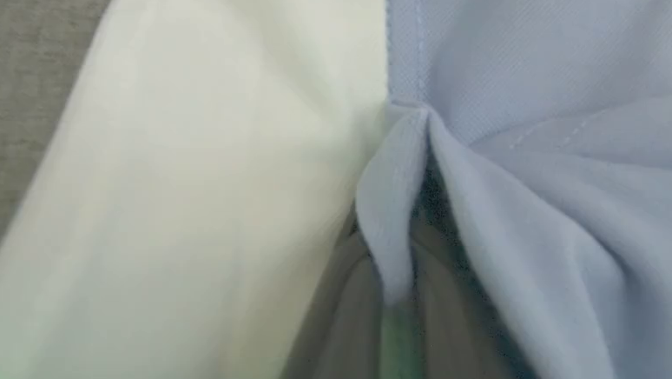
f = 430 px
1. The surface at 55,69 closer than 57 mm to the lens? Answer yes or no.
No.
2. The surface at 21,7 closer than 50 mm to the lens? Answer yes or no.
No.
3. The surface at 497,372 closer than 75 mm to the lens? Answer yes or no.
Yes.
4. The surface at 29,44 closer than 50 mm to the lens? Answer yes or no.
No.
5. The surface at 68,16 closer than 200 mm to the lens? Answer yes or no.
Yes.
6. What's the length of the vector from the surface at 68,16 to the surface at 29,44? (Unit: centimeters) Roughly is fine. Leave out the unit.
1
